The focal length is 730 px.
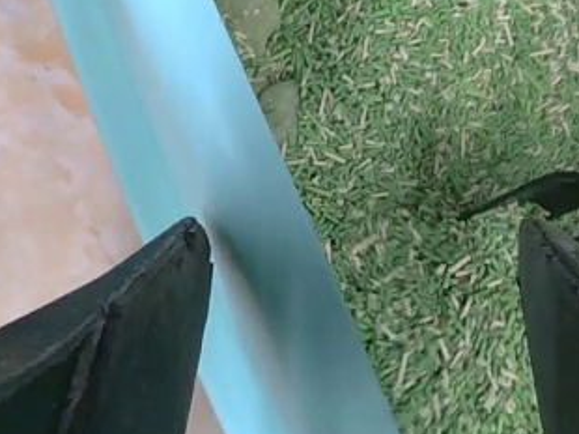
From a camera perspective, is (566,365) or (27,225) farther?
(27,225)

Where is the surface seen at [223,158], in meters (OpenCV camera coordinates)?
(-0.012, -0.012, 0.142)

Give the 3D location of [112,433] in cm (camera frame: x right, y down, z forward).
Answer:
(-2.2, 2.7, 9.9)

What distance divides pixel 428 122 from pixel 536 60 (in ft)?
0.177

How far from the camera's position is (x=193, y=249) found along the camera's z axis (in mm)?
139

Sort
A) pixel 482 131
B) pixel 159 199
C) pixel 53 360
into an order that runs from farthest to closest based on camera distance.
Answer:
pixel 482 131 → pixel 159 199 → pixel 53 360

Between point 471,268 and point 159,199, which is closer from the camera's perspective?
point 159,199

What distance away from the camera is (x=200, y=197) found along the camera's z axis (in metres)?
0.153

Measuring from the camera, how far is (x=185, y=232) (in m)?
0.140

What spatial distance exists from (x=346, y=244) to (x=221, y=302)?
75 millimetres

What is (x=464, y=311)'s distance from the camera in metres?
0.274

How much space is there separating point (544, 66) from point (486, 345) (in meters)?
0.112

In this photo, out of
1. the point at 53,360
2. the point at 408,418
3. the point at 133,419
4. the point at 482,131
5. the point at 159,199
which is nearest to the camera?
the point at 53,360

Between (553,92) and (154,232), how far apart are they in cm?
17.3

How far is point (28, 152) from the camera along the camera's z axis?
0.297 meters

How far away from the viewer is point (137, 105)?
20.1 centimetres

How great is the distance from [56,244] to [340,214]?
11.4 centimetres

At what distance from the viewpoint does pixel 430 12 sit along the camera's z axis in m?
0.270

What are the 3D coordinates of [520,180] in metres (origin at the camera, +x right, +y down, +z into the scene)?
(0.092, -0.015, 0.285)

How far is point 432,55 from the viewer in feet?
0.889

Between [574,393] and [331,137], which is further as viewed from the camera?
[331,137]

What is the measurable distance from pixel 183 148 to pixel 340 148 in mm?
122

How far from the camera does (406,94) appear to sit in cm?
27.0
